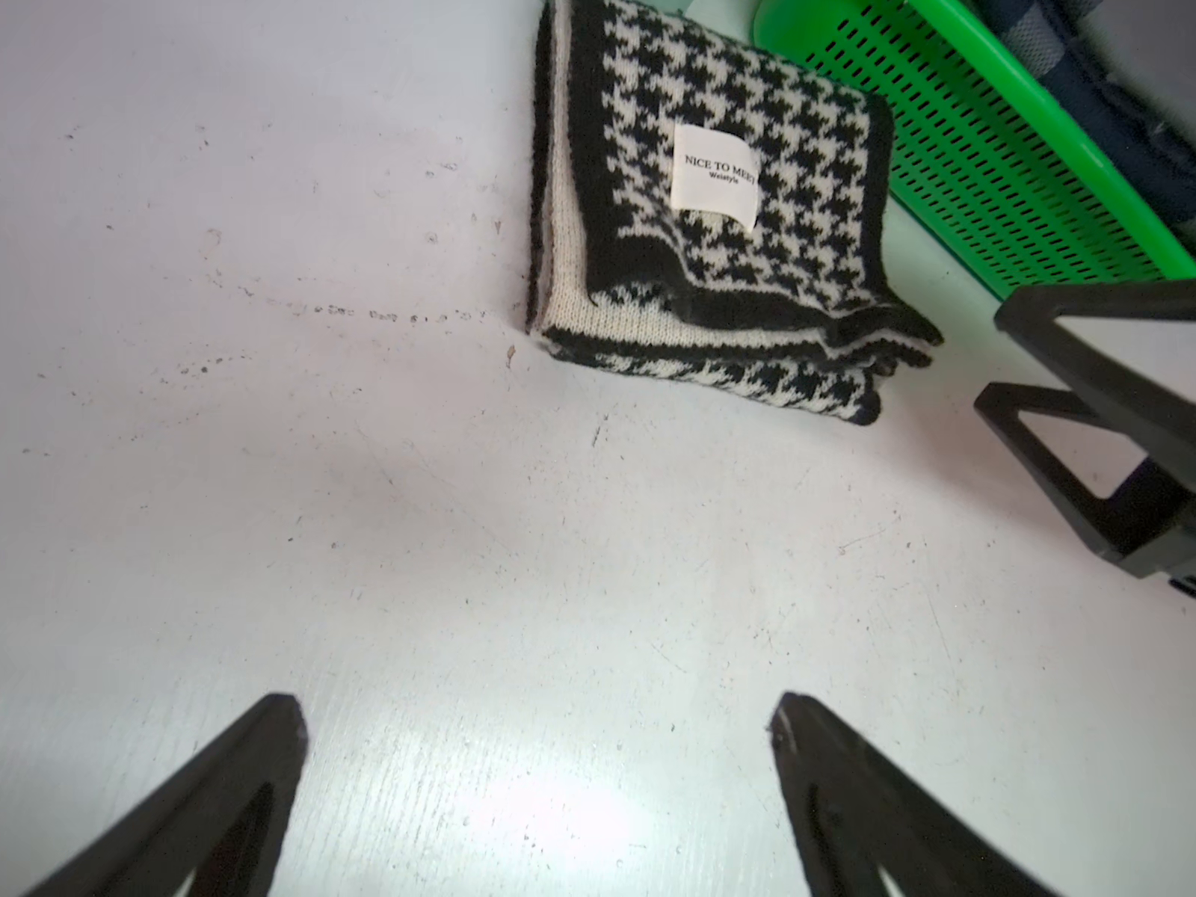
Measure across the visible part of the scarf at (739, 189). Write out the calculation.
Physical size ≈ 17.4 cm
Endpoints: (698, 383), (768, 52)
Size in pixels = √((768 - 698)² + (383 - 52)²) = 338 px
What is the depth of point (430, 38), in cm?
25.6
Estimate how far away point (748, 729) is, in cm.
24.9
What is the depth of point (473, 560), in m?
0.22
